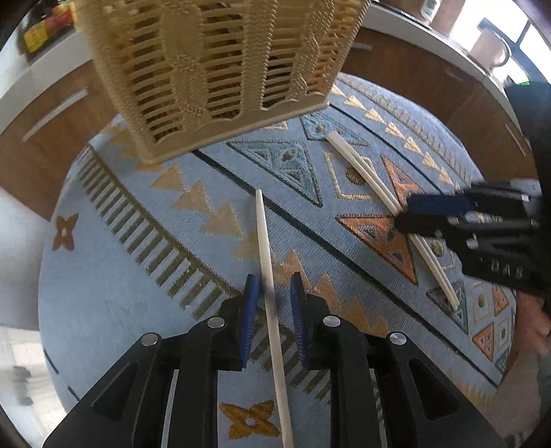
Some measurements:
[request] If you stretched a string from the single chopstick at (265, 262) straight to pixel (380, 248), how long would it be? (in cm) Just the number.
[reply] 8.5
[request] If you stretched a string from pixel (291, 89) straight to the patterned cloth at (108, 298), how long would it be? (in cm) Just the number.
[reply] 20.5
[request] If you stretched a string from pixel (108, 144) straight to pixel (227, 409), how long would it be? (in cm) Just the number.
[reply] 23.5
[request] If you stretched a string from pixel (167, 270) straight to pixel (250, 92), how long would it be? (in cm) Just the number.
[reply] 13.1
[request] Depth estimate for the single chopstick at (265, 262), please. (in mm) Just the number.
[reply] 134
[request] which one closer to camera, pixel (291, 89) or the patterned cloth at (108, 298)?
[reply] patterned cloth at (108, 298)
